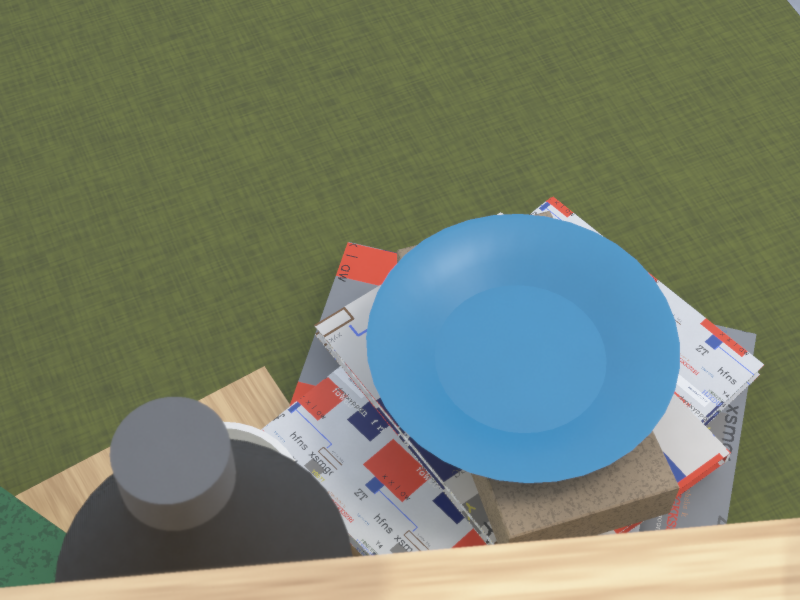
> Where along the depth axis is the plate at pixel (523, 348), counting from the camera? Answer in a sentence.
The plate at pixel (523, 348) is at a depth of 25.7 inches.
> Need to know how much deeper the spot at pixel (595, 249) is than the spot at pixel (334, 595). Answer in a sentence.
Subtracting the depth of the spot at pixel (334, 595) from that of the spot at pixel (595, 249) gives 14.8 inches.
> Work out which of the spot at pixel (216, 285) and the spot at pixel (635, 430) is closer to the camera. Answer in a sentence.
Of the spot at pixel (216, 285) and the spot at pixel (635, 430), the lower depth value goes to the spot at pixel (635, 430).
